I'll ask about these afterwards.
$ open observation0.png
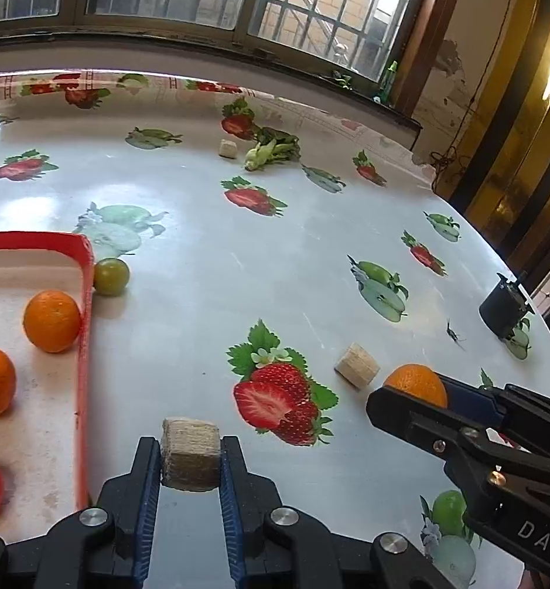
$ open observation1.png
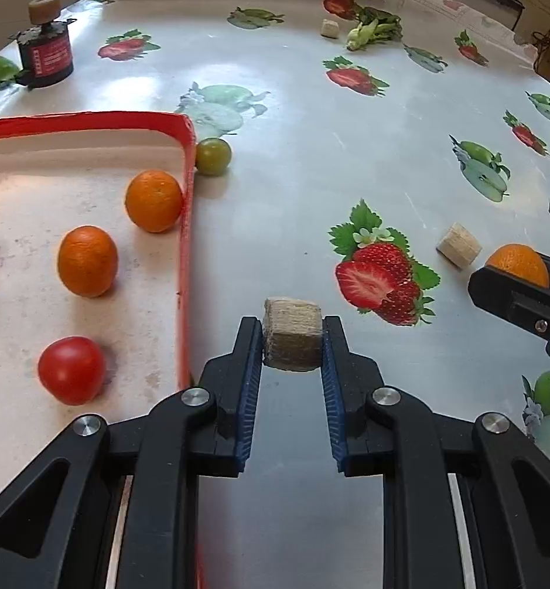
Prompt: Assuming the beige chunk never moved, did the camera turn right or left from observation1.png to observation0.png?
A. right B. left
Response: A. right

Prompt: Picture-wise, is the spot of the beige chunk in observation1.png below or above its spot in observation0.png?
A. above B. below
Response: A. above

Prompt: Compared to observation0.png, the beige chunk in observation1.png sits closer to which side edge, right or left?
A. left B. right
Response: B. right

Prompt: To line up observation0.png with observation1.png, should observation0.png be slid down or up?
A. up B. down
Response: A. up

